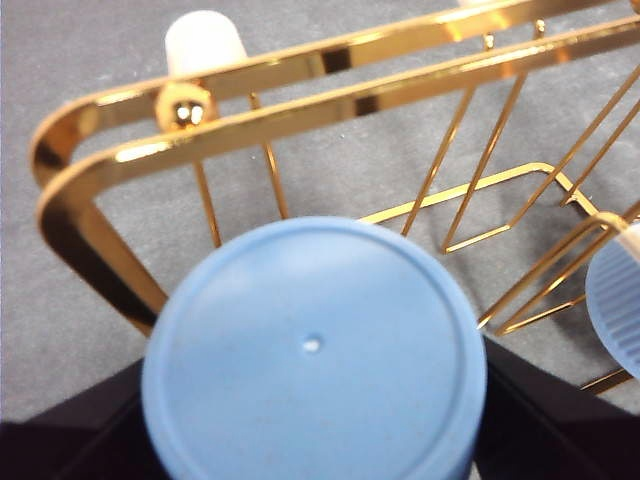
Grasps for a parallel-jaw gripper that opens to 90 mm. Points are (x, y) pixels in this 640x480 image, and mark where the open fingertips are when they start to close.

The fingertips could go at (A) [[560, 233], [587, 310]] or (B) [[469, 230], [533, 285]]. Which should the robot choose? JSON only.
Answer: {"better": "A", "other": "finger_hits_object"}

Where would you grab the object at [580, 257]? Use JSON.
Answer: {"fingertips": [[541, 248], [595, 293]]}

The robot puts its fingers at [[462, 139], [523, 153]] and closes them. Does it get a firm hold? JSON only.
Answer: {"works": true}

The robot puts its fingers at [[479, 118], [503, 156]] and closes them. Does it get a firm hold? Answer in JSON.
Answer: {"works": true}

